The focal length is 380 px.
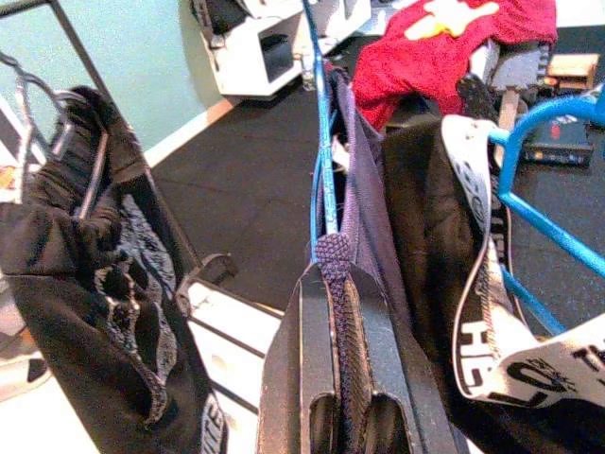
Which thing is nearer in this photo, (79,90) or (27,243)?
(27,243)

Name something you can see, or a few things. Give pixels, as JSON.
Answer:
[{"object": "blue hanger", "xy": [320, 142]}]

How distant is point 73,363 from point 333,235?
273mm

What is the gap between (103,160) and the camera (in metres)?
0.397

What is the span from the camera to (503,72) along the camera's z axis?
109.1cm

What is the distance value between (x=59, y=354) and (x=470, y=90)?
1067 mm

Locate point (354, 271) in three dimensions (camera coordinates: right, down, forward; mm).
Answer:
(13, 11, 91)

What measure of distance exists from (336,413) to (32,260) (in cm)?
27.3

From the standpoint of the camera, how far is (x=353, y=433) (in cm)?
6.7

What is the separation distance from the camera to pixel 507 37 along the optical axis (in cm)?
112.5

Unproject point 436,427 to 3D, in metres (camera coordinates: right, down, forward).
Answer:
(0.022, 0.034, 0.063)

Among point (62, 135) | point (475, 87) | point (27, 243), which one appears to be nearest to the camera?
point (27, 243)

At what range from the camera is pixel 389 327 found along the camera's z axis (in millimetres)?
76

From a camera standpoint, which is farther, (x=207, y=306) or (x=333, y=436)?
(x=207, y=306)

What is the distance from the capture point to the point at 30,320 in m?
0.261

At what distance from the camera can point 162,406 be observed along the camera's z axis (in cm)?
35.4

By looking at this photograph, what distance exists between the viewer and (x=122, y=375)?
12.29 inches

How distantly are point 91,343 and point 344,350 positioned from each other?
277mm
